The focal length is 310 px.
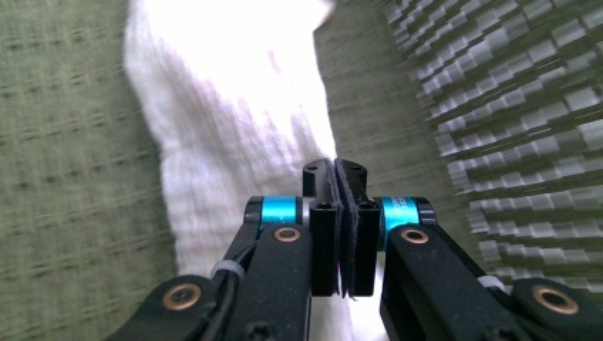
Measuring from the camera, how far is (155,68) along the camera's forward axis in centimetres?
15.3

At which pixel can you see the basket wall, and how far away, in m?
(498, 107), 0.155 m

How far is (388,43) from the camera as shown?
0.668 ft

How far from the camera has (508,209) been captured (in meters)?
0.167

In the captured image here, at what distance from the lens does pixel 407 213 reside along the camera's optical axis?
0.271 feet

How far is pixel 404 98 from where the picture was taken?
0.197 meters

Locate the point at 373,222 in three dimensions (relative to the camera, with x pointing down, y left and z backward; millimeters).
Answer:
(13, -18, -78)

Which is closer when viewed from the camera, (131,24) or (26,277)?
(26,277)

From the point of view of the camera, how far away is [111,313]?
0.140 metres

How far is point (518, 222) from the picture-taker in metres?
0.163

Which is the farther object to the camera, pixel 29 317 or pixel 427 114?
pixel 427 114

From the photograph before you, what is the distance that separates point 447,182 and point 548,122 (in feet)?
0.215

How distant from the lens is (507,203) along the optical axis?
167 millimetres

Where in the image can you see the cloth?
[228, 128]

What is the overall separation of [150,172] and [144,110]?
0.032m

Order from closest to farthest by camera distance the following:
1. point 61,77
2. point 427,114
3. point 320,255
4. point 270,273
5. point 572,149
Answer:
point 270,273, point 320,255, point 572,149, point 61,77, point 427,114

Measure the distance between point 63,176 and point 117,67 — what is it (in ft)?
0.204

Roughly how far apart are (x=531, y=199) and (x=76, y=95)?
0.772 ft

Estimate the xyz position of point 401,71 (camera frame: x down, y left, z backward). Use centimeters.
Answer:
(-6.5, -6.5, -20.1)
